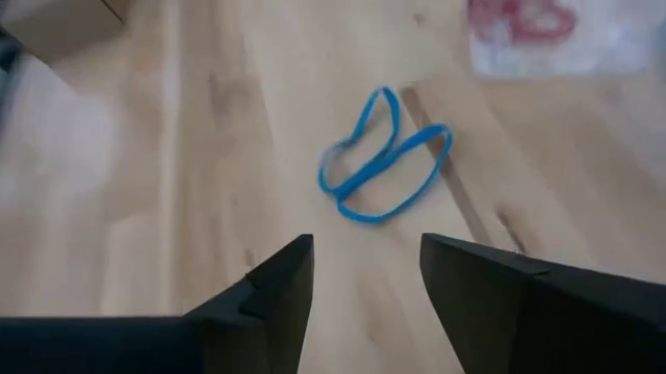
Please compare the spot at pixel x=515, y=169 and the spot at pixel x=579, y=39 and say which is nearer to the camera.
the spot at pixel x=515, y=169

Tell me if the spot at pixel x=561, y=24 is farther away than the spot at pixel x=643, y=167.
yes

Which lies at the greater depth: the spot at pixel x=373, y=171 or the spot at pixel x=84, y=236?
the spot at pixel x=84, y=236

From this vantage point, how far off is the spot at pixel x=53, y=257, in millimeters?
233 mm

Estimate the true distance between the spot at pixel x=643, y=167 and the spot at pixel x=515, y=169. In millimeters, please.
56 mm

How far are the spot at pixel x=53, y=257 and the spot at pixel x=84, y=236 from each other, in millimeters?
25 mm

